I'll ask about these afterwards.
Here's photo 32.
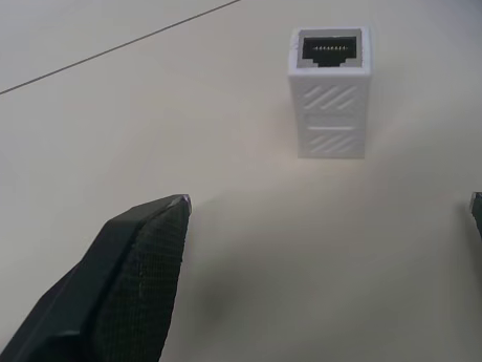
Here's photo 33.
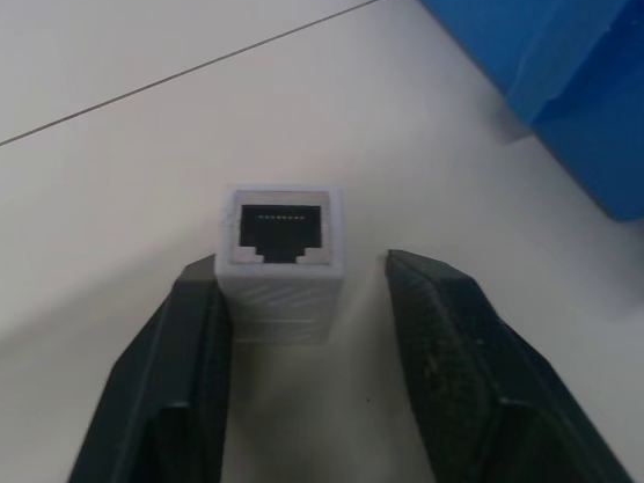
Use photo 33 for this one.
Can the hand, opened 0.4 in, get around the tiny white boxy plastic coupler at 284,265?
No
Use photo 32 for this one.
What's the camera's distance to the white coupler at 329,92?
It's roughly 4.1 in from the lens.
